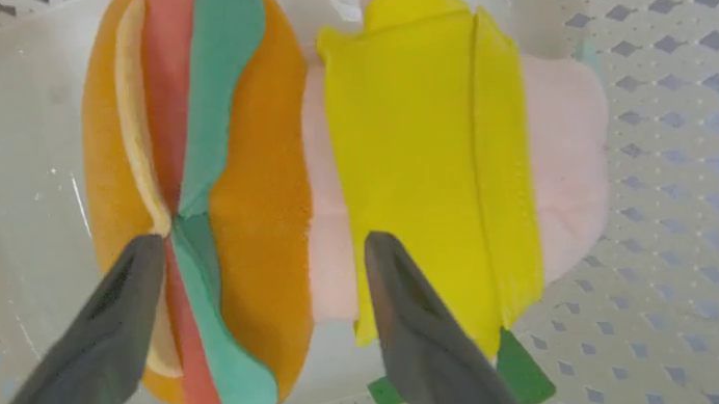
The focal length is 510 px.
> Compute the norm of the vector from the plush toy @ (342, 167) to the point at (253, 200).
2.6 centimeters.
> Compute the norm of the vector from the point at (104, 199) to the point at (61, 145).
8.5 centimeters.
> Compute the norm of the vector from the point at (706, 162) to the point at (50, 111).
23.6 centimeters.
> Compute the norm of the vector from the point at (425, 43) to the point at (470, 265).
6.2 centimeters.
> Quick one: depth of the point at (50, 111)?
19.0 centimeters.
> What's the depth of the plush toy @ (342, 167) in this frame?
13.8 centimeters.
